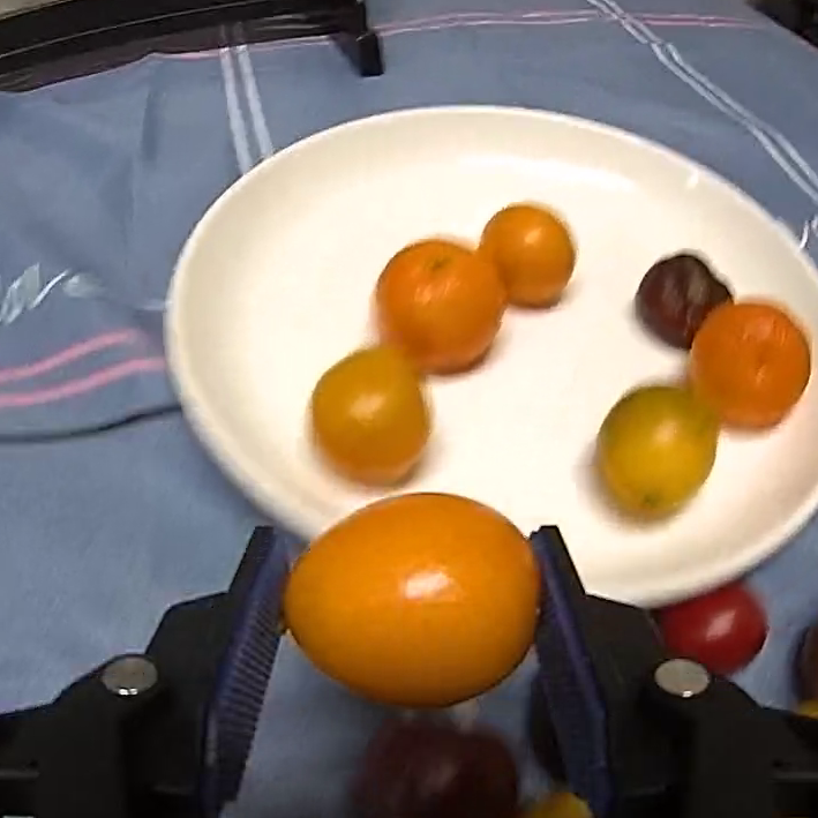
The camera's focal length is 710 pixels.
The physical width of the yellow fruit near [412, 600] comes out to 0.037 metres.
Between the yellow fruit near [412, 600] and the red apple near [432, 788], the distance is 0.073 metres.
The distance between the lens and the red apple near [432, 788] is 0.134 metres.
